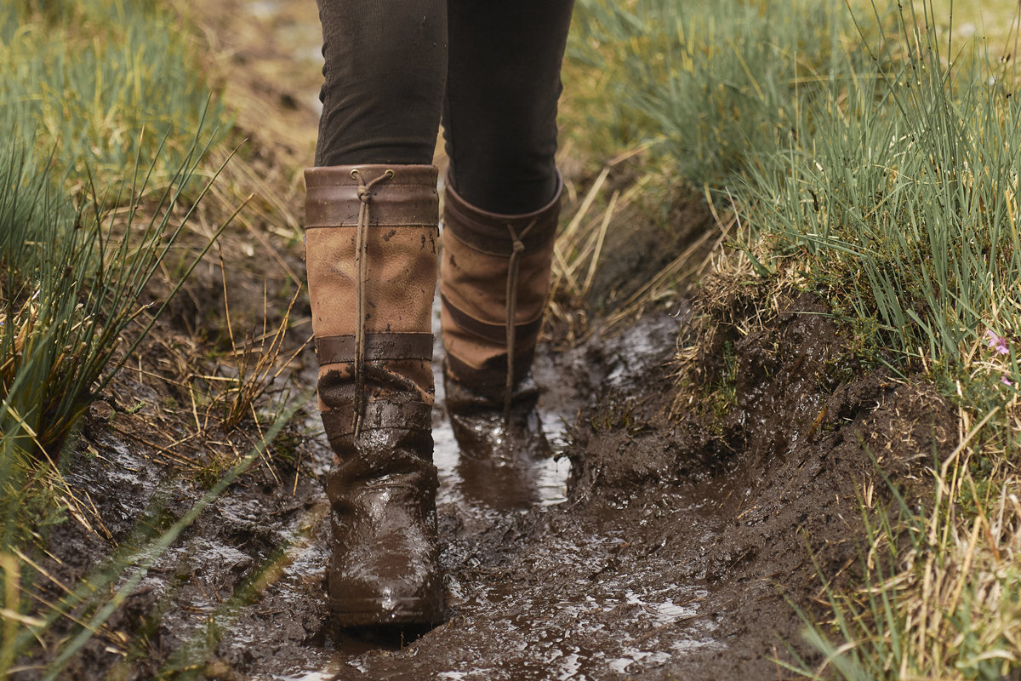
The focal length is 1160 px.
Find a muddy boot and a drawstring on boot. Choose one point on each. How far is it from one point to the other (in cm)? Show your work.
Muddy boot: pixel (379, 386), depth ≈ 116.1 cm
Drawstring on boot: pixel (362, 289), depth ≈ 114.4 cm
Offset across the image ≈ 9.7 cm
Depth offset = 116.1 − 114.4 = 1.7 cm
Total distance = √(offset across the image² + depth offset²) = √(9.7² + 1.7²) = 9.8 cm
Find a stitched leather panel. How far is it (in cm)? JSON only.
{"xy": [383, 283], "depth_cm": 116.1}
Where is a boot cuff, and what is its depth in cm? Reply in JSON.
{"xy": [382, 195], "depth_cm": 115.1}
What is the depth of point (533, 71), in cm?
132.3
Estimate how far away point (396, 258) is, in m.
1.164
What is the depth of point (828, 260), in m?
1.192
